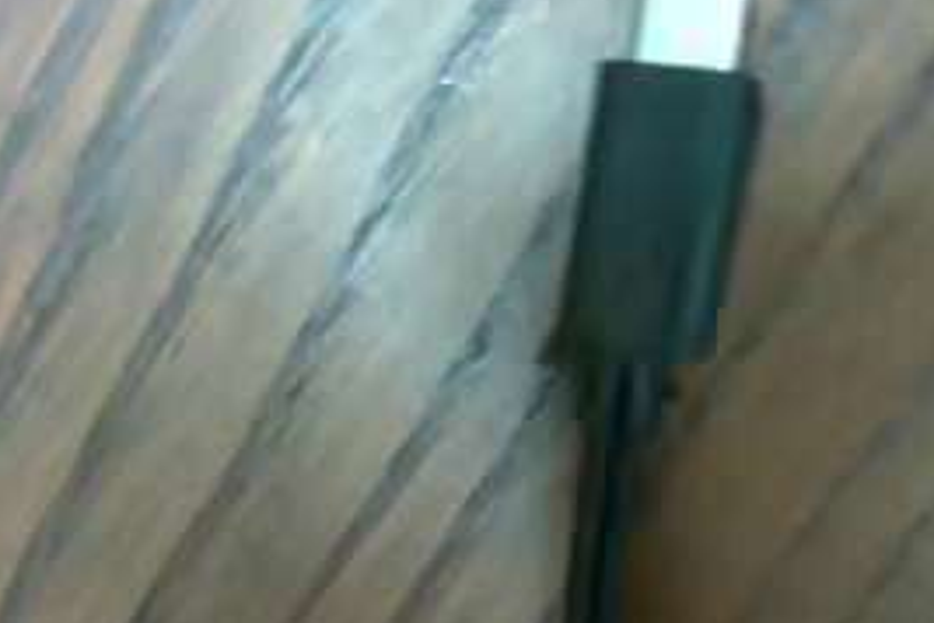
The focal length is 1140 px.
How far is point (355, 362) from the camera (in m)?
0.092
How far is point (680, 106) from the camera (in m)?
0.084
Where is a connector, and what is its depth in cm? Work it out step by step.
Pixel: (680, 99)
Edges: (585, 157), (748, 182)
Span in the image = √((748 - 585)² + (182 - 157)²) = 165 px
True span ≈ 1.2 cm
Depth = focal length · true span / span in the image = 1140 · 1.2 / 165 = 8.3 cm
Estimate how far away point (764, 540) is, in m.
0.092
